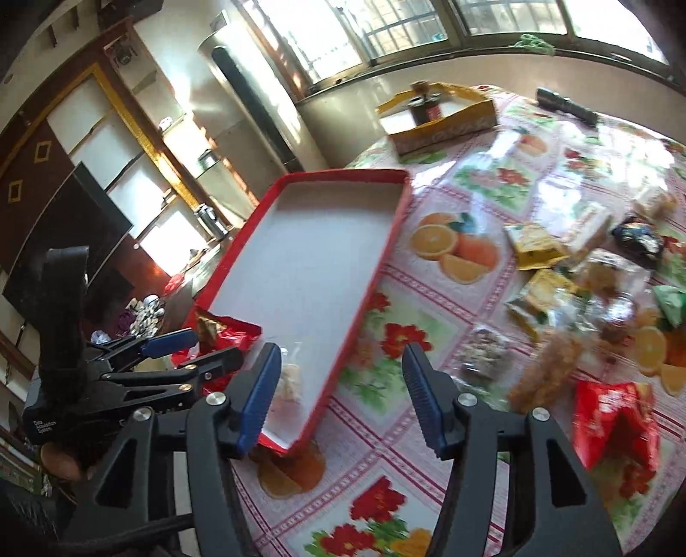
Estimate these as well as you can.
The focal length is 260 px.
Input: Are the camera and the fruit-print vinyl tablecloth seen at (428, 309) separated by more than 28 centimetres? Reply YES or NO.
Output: NO
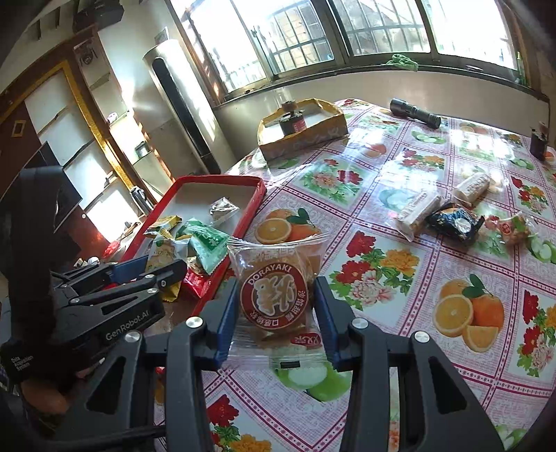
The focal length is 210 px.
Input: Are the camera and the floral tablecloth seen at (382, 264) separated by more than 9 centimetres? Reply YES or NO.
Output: YES
